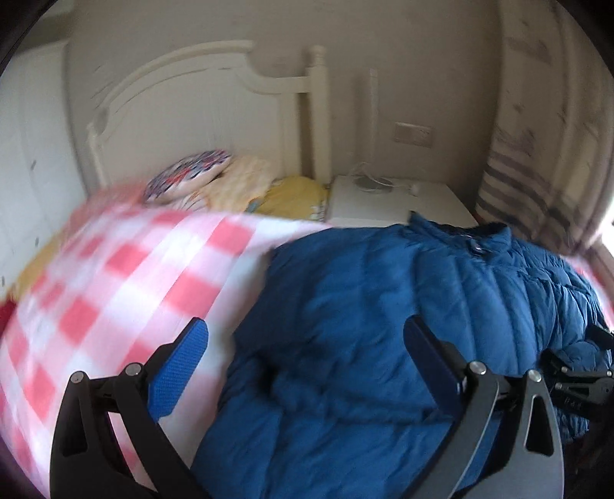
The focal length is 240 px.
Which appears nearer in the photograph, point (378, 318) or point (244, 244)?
point (378, 318)

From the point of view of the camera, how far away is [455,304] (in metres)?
0.18

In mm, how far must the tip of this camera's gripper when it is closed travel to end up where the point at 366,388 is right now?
69

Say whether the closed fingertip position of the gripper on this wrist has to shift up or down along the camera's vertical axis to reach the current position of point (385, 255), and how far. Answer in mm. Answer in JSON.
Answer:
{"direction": "up", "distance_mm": 31}

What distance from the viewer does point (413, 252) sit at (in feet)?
0.80

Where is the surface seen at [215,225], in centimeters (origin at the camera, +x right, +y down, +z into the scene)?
(-14.2, -4.1, 34.6)

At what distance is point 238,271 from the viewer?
0.30 metres

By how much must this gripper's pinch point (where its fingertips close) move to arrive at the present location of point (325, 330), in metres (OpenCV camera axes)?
(0.014, 0.022, 0.036)

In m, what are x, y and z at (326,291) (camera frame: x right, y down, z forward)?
(0.017, 0.032, 0.197)

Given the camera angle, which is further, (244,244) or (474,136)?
(474,136)

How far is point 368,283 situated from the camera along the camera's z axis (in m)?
0.20

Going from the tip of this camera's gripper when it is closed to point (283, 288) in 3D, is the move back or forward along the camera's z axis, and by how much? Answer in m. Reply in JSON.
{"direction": "forward", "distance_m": 0.082}

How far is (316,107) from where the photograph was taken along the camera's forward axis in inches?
31.14

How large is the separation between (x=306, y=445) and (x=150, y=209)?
44.1cm

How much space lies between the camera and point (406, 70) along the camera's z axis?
66.2 centimetres

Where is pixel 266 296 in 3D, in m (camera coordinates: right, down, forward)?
(-0.037, 0.040, 0.213)

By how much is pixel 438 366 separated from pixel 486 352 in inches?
4.75

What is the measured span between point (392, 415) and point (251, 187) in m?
0.79

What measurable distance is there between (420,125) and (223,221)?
87.6 centimetres

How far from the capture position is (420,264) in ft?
0.74

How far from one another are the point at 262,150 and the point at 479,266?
93.7 centimetres

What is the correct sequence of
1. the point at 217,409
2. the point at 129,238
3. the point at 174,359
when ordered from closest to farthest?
the point at 174,359, the point at 217,409, the point at 129,238

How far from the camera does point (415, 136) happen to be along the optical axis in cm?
82.6

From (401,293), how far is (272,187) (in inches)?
30.79

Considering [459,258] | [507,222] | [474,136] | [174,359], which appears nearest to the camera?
[174,359]

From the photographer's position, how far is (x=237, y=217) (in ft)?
1.21

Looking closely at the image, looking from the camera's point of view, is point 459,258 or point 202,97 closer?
point 459,258
